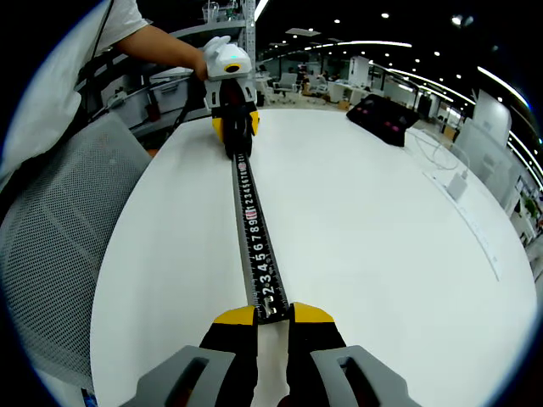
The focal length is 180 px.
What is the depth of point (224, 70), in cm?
22.5
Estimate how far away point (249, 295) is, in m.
0.128
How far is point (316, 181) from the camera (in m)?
0.234
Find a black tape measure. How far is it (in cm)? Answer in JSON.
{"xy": [265, 288], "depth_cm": 12.5}
